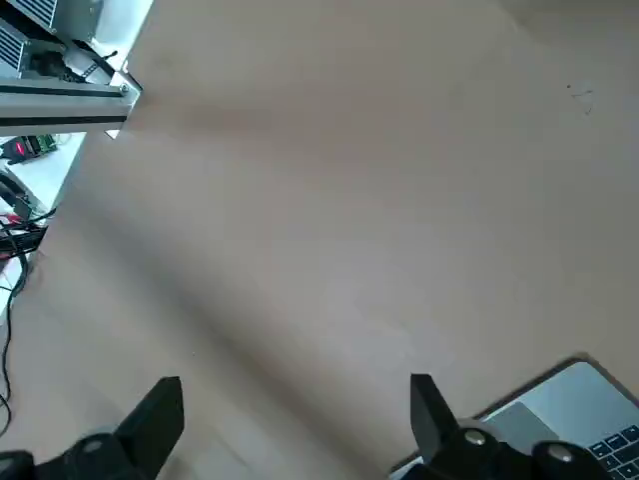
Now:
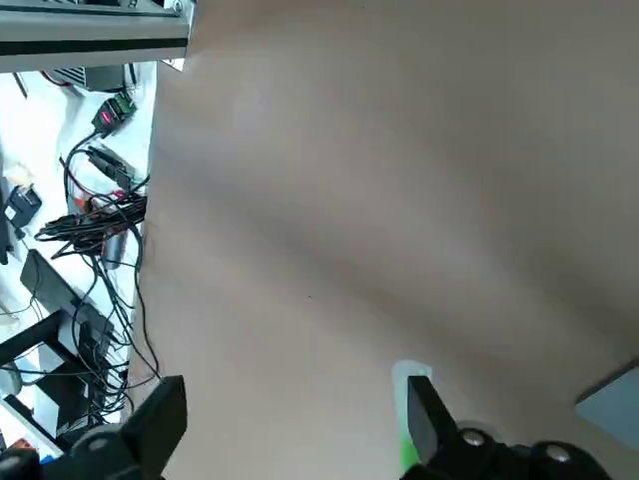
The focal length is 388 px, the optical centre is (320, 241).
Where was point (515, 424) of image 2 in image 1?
out of view
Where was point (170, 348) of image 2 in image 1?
[31, 378]
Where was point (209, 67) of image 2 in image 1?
[141, 143]
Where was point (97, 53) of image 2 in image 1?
[37, 127]
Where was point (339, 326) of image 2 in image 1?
[215, 384]
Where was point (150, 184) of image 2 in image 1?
[53, 218]
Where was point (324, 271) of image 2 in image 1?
[211, 336]
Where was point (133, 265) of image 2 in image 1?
[10, 289]
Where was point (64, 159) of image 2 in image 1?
out of view
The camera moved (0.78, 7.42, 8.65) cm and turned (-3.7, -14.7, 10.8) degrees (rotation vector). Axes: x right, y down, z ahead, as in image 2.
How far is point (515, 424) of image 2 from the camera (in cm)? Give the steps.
Match in image 1: out of view, so can't triangulate
Depth by eye ≈ 46.7 cm
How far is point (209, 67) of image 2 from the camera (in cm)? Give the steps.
Match in image 1: (141, 143)
Lens distortion: small
Without the rotation = (141, 143) rotated by (3.7, 14.7, -10.8) degrees = (233, 150)
Parallax in y = 150 − 67 = 83 px
Pixels from centre = 150 − 241 = -91 px
Depth = (focal length × move down − pixels from centre × move ahead) / parallax = (388 × 7.42 − (-91) × 8.65) / 83 = (2878.96 − (-787.15)) / 83 = 3666.11 / 83 = 44.2 cm
